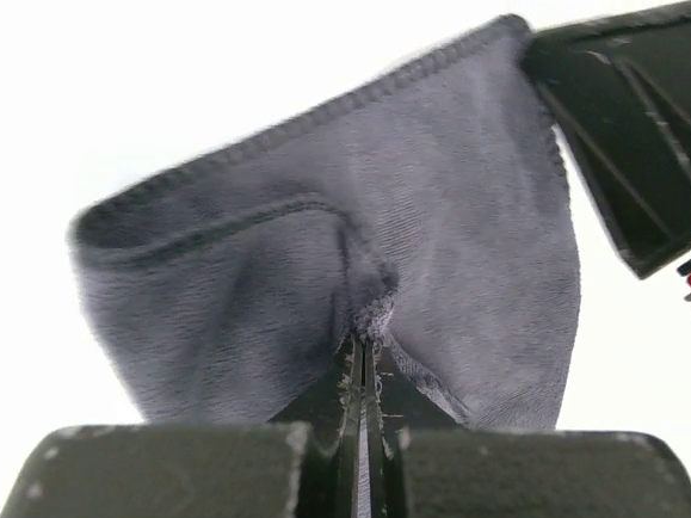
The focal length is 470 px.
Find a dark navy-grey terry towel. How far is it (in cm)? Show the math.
Pixel: (461, 228)
Opposite edges: (93, 328), (569, 212)
Apparent size = √((569 − 93)² + (328 − 212)²) = 490 px
Physical size ≈ 15.7 cm
Distance from the camera = focal length × physical size / apparent size = 470 × 15.7 / 490 = 15.1 cm
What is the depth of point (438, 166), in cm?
14.7
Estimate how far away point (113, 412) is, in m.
0.133
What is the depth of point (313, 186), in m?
0.134
